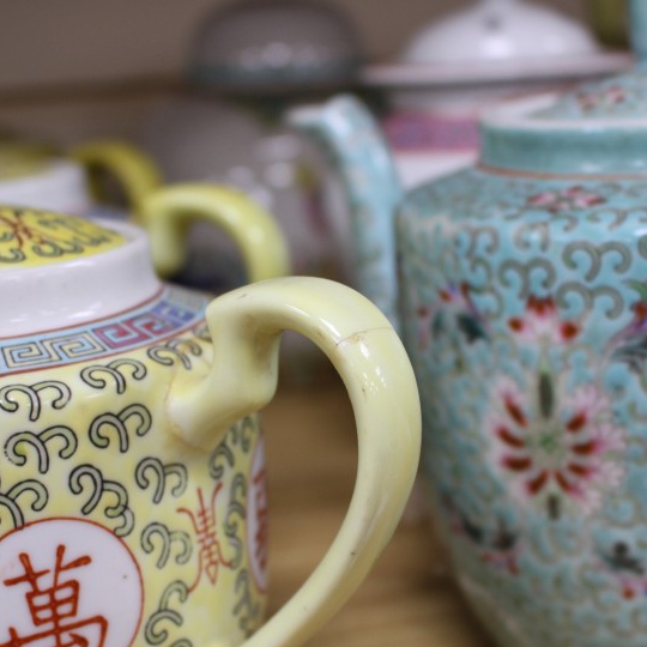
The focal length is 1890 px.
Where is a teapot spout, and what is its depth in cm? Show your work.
Location: (362, 191)
Edges: (336, 97), (398, 327)
Size in pixels = √((398 − 336)² + (327 − 97)²) = 238 px
Physical size ≈ 6.0 cm
Distance from the camera = focal length × physical size ÷ size in pixels = 1890 × 6.0 ÷ 238 = 47.6 cm
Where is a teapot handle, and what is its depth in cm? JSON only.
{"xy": [376, 446], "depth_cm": 34.0}
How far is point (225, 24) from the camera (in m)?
0.638
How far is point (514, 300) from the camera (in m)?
0.396
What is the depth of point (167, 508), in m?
0.361
